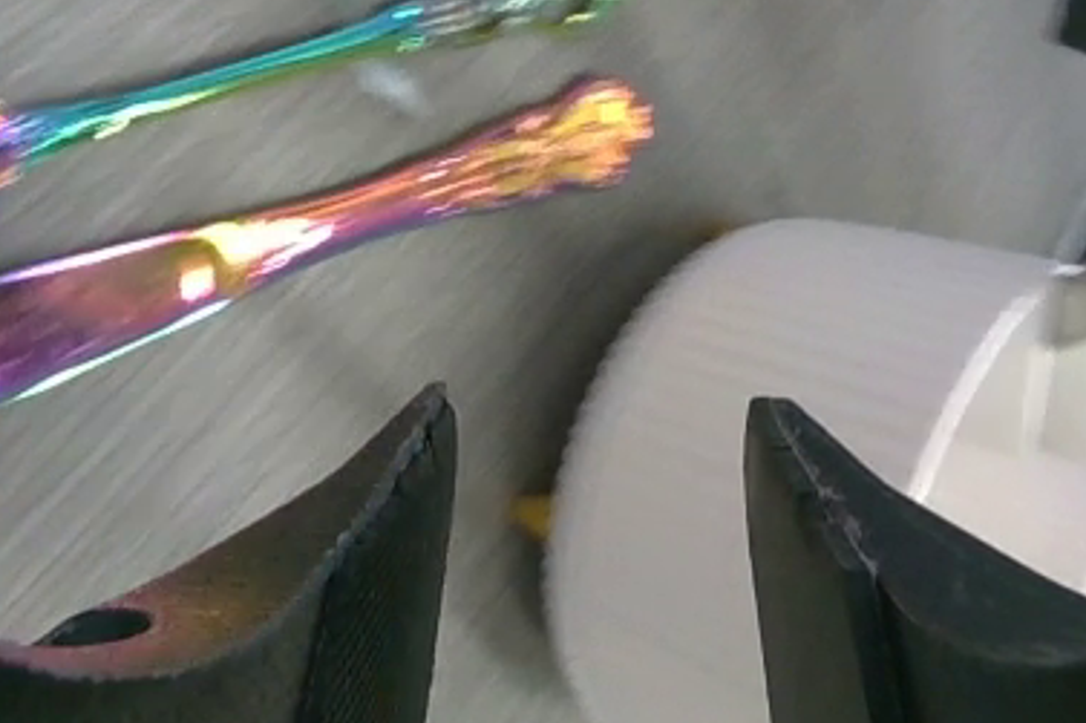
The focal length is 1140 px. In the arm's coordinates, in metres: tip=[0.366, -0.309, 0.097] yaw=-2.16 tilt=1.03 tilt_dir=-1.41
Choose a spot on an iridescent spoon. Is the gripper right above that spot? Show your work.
Iridescent spoon: pixel (18, 332)
Spot straight below the gripper: (265, 292)
Offset right in the picture ~ -0.042 m
Offset up in the picture ~ 0.003 m
Picture right, in the arm's axes = (cos(yaw), sin(yaw)) = (cos(-2.16), sin(-2.16)) = (-0.556, -0.831)
Picture up, in the arm's axes = (-sin(yaw), cos(yaw)) = (0.831, -0.556)
Move = offset right * picture right + offset up * picture up = -0.042 * (-0.556, -0.831) + 0.003 * (0.831, -0.556) = (0.026, 0.033) m
Target = tip + move = (0.366, -0.309) + (0.026, 0.033) = (0.392, -0.276) m
Length of the move = sqrt(0.026**2 + 0.033**2) = 0.042 m
Lined up (within 0.02 m)? 0.042 >= 0.02, so no
